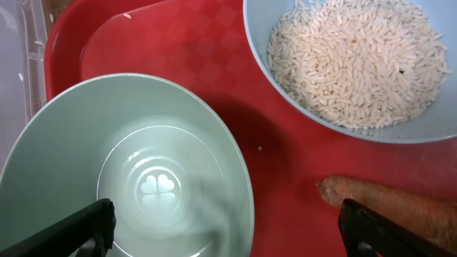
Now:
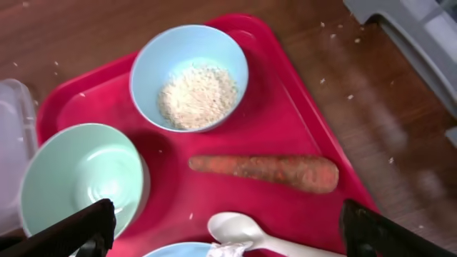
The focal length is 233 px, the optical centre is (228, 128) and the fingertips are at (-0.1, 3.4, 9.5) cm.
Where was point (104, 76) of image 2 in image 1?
out of view
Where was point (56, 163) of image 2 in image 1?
[71, 139]
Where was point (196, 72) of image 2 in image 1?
[356, 4]
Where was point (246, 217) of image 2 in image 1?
out of view
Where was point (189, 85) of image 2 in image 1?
[343, 28]
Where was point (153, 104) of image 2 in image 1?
[264, 55]
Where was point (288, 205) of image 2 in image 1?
out of view
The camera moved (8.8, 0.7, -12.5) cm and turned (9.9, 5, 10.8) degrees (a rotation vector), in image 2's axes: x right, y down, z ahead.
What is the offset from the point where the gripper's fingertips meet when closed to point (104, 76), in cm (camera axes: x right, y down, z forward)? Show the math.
Match in image 1: out of view, so can't triangulate
Estimated depth ≈ 28.9 cm
Right of the camera ≈ -15.6 cm
Down from the camera ≈ -6.6 cm
Offset = (right, down, depth) − fingertips = (-15.6, -6.6, 28.9) − (-0.1, 3.4, 9.5) = (-15.5, -10.0, 19.4) cm
Between the fingers? no
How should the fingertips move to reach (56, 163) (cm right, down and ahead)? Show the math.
Match in image 1: (71, 139)
Lens distortion: small
With the camera's turn undone = (71, 139) rotated by (-9.9, -5, -10.8) degrees = (43, 217)
Parallax in y = 217 − 163 = 54 px
Pixels from centre = 217 − 128 = 89 px
Depth = (focal length × move down − pixels from centre × move ahead) ÷ parallax = (233 × 0.7 − 89 × (-12.5)) ÷ 54 = (163.1 − (-1112.5)) ÷ 54 = 1275.6 ÷ 54 = 23.6 cm
Right of the camera ≈ -17.7 cm
Down from the camera ≈ 3.6 cm
Offset = (right, down, depth) − fingertips = (-17.7, 3.6, 23.6) − (-0.1, 3.4, 9.5) = (-17.6, 0.2, 14.1) cm
Between the fingers? no
